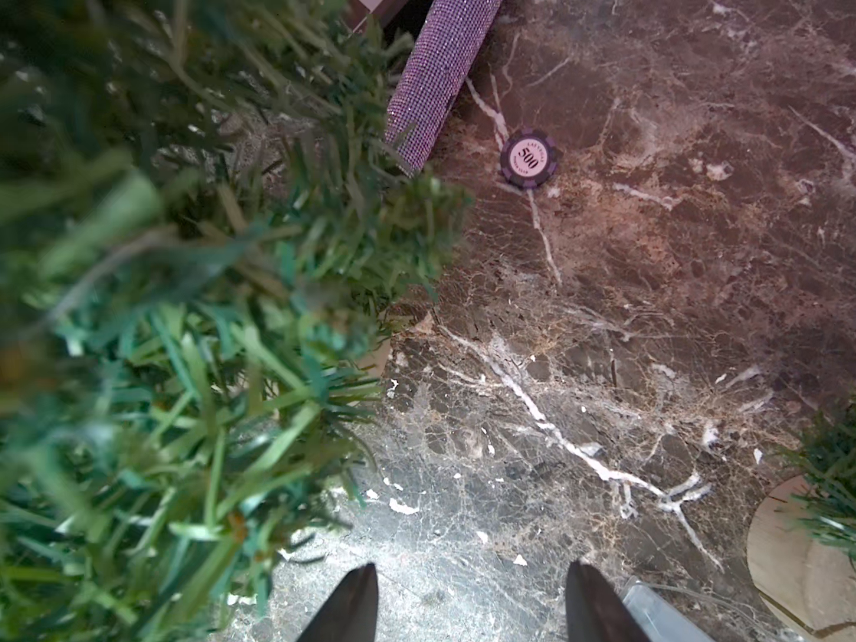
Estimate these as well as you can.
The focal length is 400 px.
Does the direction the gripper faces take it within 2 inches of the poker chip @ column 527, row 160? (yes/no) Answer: no
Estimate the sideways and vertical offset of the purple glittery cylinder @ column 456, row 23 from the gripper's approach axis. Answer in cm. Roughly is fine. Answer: 1 to the left; 16 up
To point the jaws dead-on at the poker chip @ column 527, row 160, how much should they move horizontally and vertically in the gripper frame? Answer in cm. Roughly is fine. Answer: 4 to the right; 8 up
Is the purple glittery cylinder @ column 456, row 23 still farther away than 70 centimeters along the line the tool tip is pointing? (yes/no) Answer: no
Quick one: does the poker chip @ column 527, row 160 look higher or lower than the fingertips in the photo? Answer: higher
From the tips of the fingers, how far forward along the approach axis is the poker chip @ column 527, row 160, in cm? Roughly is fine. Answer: 25
